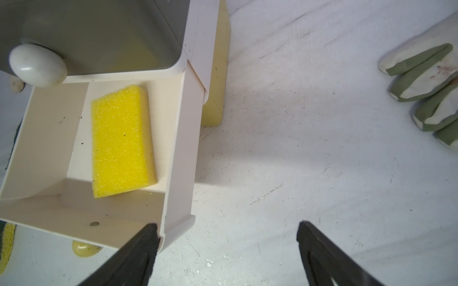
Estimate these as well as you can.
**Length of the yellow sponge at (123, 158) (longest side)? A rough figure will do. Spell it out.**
twelve centimetres

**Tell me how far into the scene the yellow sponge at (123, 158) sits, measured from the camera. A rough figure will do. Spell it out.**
eighteen centimetres

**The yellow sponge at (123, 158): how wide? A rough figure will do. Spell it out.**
seven centimetres

